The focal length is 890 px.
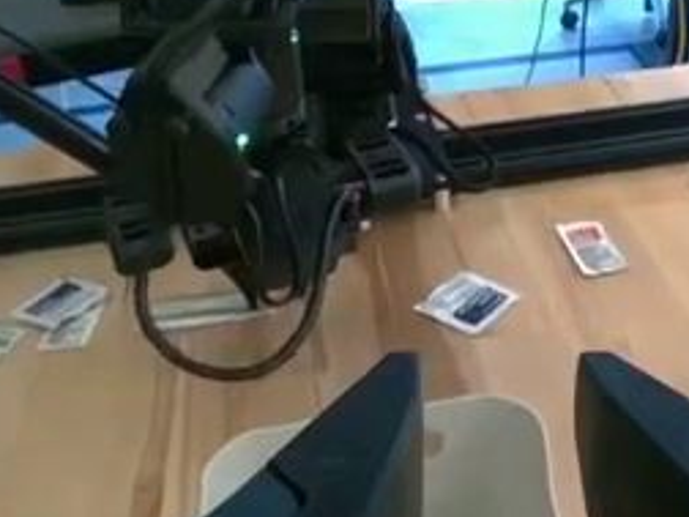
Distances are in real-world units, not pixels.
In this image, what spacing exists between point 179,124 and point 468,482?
0.661ft

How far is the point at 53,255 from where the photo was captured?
0.668 meters

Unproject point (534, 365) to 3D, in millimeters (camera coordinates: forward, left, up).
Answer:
(505, -110, -61)

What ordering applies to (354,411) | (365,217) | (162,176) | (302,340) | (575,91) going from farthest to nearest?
(575,91)
(365,217)
(302,340)
(162,176)
(354,411)

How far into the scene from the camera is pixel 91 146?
63.3 cm

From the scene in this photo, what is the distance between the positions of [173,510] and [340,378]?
4.68 inches

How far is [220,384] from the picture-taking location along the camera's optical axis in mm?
526

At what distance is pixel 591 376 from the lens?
0.096 meters

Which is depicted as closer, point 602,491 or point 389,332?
point 602,491

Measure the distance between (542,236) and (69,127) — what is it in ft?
1.101

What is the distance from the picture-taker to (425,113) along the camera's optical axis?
2.233 ft

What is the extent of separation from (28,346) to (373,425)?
536mm

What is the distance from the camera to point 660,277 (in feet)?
1.832

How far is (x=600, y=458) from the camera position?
3.59 inches

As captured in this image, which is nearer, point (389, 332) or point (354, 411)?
point (354, 411)

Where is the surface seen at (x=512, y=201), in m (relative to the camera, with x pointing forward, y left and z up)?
(0.657, -0.127, 0.043)

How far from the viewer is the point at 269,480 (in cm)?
7.3

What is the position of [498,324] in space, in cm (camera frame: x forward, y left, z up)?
(54.0, -9.6, -4.0)

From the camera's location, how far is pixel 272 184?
1.571 ft

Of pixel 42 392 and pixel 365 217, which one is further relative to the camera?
pixel 365 217

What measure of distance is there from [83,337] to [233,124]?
23.6 cm

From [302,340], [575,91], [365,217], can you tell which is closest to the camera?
[302,340]

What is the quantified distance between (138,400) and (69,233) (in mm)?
202
